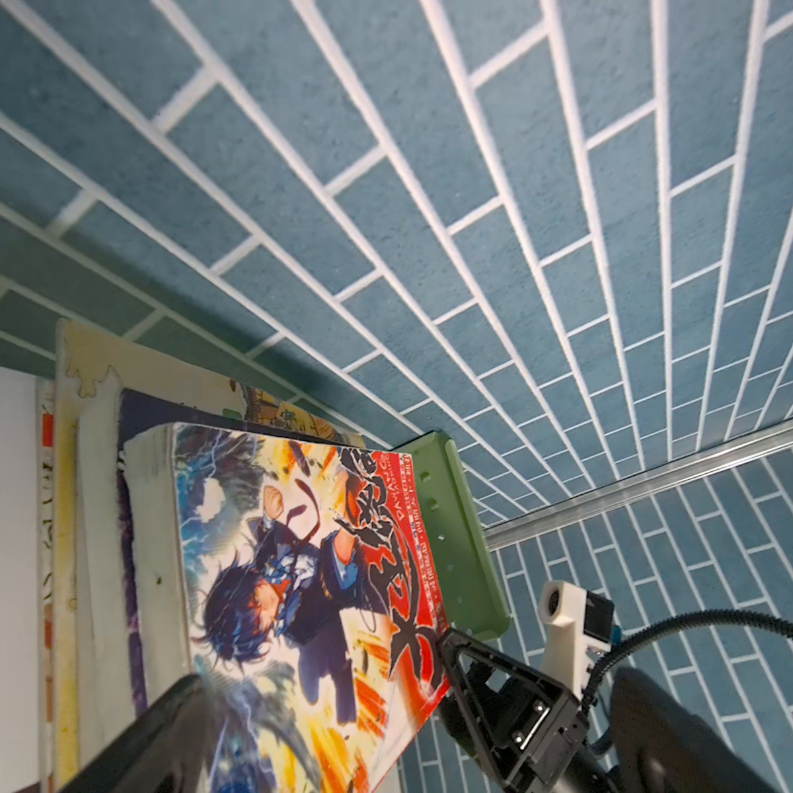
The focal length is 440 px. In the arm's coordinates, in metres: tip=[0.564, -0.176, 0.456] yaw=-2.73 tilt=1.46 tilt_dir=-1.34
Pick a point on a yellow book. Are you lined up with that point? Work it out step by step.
Yellow book: pixel (88, 348)
Where the gripper would land if lowered vertically: (64, 776)
Error right in the picture: about -0.075 m, after correcting for the viewing angle (in raw pixels, the point is right of the landing spot)
Error up in the picture: about 0.123 m
Picture right, in the arm's axes = (cos(yaw), sin(yaw)) = (cos(-2.73), sin(-2.73)) = (-0.916, -0.400)
Picture up, in the arm's axes = (-sin(yaw), cos(yaw)) = (0.400, -0.916)
Move = error right * picture right + error up * picture up = -0.075 * (-0.916, -0.400) + 0.123 * (0.400, -0.916) = (0.118, -0.083) m
Goal = tip + move = (0.564, -0.176) + (0.118, -0.083) = (0.682, -0.259) m
Distance to move = sqrt(0.118^2 + (-0.083)^2) = 0.144 m
Lined up (within 0.02 m)? 0.144 >= 0.02, so no
